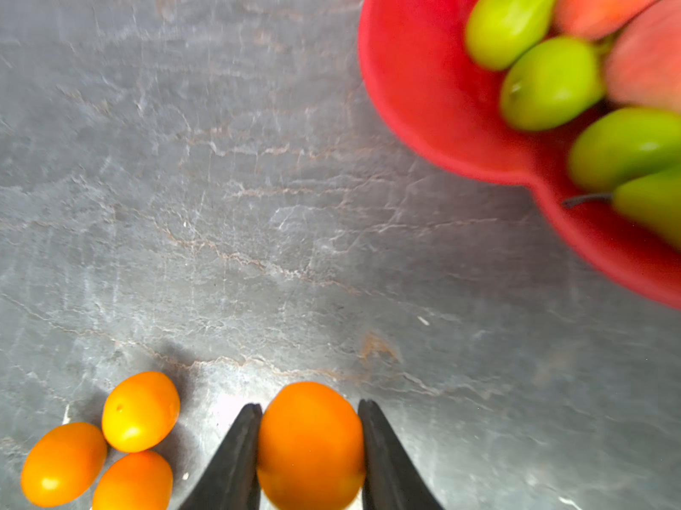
> Is the spot at pixel (108, 60) or the spot at pixel (140, 461) the nearer one?
The spot at pixel (140, 461).
> How far off is the red fruit bowl near (418, 109) from whoever took this picture? Roughly is fine.
4 inches.
> How far away from the viewer does the spot at pixel (630, 201) sit? Roughly is fine.
4 inches.
> Length of the straight line joining the spot at pixel (630, 201) and the red fruit bowl near (418, 109)? Roughly is fine.
3 inches.
> distance camera the spot at pixel (57, 122)
Roughly is fine.
7 inches.
> Estimate the real-world distance between the spot at pixel (189, 345) and the spot at pixel (140, 461). Roughly is fine.
2 inches.
